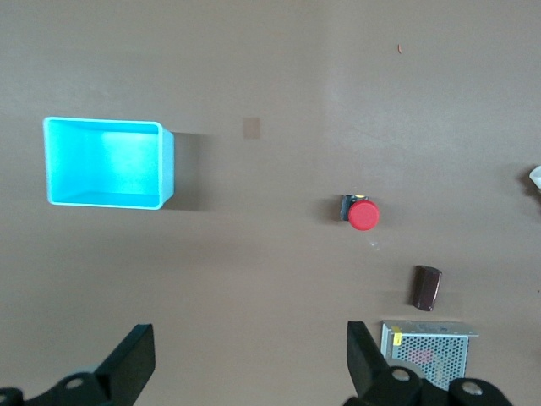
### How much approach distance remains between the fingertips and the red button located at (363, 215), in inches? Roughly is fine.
~9 in

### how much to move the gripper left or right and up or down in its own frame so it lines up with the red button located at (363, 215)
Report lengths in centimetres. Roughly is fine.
Right by 12 cm and up by 3 cm

